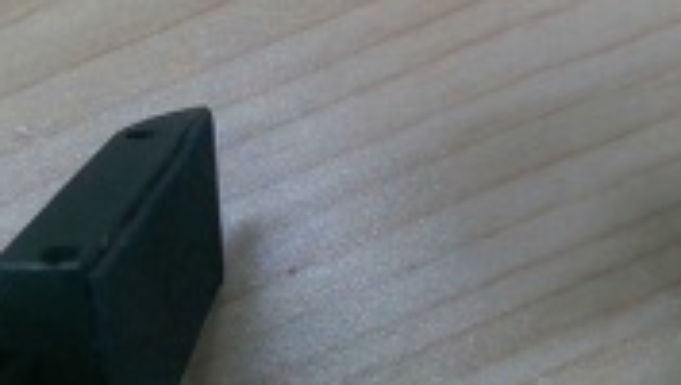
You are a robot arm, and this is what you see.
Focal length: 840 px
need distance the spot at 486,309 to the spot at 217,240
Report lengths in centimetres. Looks like 3.4 centimetres.
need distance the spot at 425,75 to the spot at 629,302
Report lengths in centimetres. Looks like 4.2 centimetres.
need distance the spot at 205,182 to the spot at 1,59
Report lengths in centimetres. Looks like 5.2 centimetres.
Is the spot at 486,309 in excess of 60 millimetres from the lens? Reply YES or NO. YES
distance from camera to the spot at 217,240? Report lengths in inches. Roughly 4.1 inches.
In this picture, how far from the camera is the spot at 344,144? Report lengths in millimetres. 116 millimetres.
